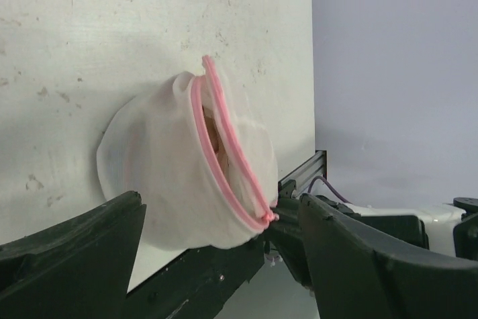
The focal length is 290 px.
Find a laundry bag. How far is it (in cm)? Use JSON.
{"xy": [186, 152], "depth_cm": 19.7}
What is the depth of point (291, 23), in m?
0.573
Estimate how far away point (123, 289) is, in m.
0.122
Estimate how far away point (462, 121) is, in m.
0.598
